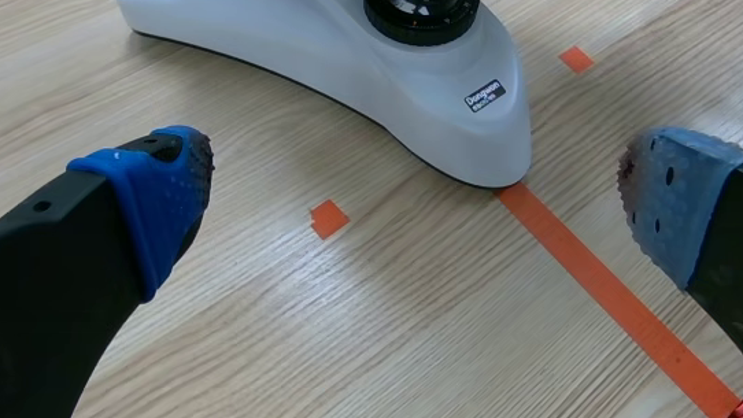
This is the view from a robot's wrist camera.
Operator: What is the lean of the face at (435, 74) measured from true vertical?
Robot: ~62°
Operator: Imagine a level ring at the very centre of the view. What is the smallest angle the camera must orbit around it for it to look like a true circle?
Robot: ~27°
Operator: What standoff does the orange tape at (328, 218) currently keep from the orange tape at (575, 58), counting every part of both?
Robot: ~19.7 centimetres
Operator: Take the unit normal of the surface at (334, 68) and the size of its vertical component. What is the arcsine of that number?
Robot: ~9°
